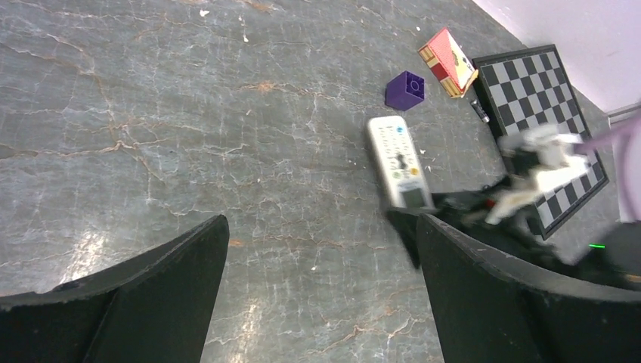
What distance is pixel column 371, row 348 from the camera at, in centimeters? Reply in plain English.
Pixel column 371, row 348 lies at roughly 35.2 cm from the camera.
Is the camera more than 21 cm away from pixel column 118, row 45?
yes
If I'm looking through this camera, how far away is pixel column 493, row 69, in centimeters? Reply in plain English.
Pixel column 493, row 69 sits 54.7 cm from the camera.
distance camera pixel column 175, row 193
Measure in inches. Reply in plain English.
The camera sees pixel column 175, row 193 at a depth of 11.4 in.
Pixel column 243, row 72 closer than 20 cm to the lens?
no
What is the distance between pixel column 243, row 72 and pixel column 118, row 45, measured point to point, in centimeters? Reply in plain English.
Pixel column 243, row 72 and pixel column 118, row 45 sit about 11.4 cm from each other.
